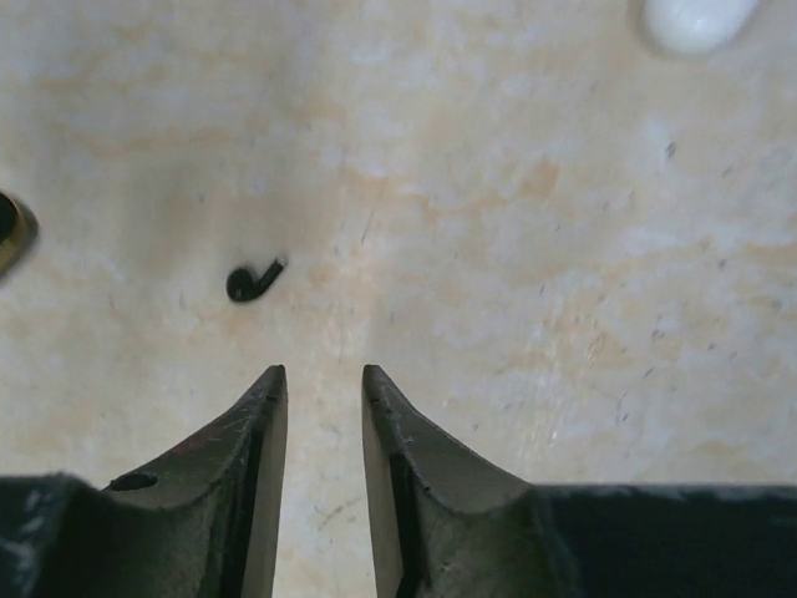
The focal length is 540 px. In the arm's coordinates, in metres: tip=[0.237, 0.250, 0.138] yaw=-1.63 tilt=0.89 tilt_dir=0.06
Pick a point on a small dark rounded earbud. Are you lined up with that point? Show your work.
Small dark rounded earbud: pixel (244, 287)
Spot straight below the gripper: (364, 348)
Offset right in the image ~ -0.060 m
Offset up in the image ~ 0.031 m
Image right, in the arm's axes = (cos(yaw), sin(yaw)) = (cos(-1.63), sin(-1.63)) = (-0.059, -0.998)
Image up, in the arm's axes = (-sin(yaw), cos(yaw)) = (0.998, -0.059)
Move = offset right * image right + offset up * image up = -0.060 * (-0.059, -0.998) + 0.031 * (0.998, -0.059) = (0.034, 0.058) m
Target = tip + move = (0.237, 0.250) + (0.034, 0.058) = (0.271, 0.308) m
Distance to move = sqrt(0.034**2 + 0.058**2) = 0.067 m
Lined up (within 0.02 m)? 0.067 >= 0.02, so no
